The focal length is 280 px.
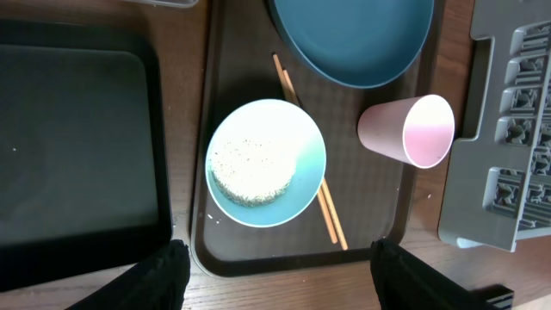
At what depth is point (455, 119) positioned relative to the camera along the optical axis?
0.432 meters

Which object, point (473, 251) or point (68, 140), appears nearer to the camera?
point (68, 140)

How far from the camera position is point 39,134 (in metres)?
0.222

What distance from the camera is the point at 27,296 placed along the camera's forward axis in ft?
0.778

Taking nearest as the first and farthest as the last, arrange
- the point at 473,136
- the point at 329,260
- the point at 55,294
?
the point at 55,294 < the point at 329,260 < the point at 473,136

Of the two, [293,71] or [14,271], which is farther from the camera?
[293,71]

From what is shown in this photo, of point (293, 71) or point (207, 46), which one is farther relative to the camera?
point (293, 71)

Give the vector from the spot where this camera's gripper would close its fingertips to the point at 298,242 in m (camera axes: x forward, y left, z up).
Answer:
(0.246, -0.026, -0.072)

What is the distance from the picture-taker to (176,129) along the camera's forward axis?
0.872 ft

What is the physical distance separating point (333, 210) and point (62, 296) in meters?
0.290

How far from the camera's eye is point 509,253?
0.558 meters

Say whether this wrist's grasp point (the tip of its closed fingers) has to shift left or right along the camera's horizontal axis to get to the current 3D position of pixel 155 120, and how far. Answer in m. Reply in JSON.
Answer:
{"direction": "left", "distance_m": 0.110}

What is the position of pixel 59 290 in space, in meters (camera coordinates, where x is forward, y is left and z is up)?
(0.247, 0.194, -0.121)

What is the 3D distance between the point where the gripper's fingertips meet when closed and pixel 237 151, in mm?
194

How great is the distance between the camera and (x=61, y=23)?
218mm

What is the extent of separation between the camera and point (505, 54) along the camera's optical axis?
1.236 ft

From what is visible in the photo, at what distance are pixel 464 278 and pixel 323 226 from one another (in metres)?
0.348

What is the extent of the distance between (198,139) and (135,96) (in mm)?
67

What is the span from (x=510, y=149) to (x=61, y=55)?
51.0 cm

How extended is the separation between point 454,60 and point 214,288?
45.1cm

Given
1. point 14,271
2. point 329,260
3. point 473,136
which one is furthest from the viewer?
point 473,136

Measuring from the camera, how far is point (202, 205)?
0.284 m

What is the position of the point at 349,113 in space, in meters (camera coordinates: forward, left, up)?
(0.345, -0.088, 0.052)

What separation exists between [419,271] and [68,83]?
27.3cm

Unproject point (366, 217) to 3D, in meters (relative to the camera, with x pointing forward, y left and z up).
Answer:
(0.380, -0.121, -0.084)

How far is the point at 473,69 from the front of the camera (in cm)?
42.4

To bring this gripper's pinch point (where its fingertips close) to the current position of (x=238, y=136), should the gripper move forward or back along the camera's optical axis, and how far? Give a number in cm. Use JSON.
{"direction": "forward", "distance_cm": 18.3}
